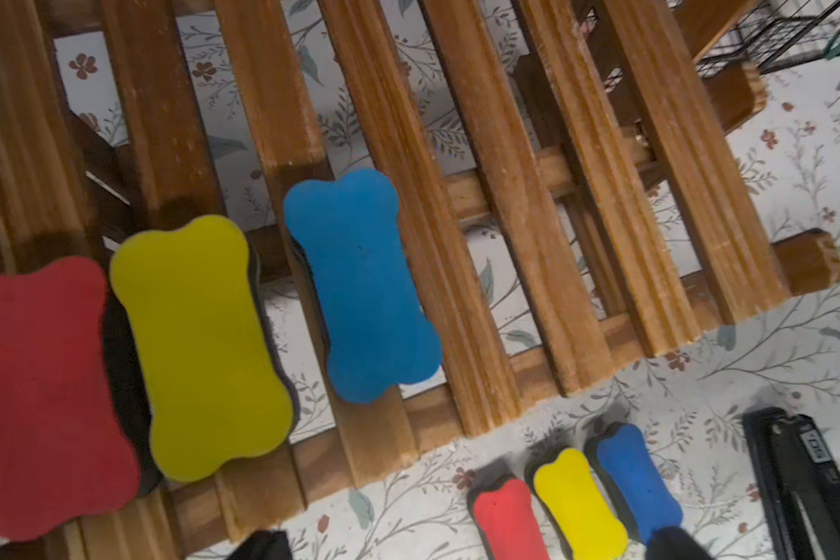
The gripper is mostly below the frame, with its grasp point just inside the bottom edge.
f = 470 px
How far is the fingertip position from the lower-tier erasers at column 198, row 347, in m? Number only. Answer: 0.095
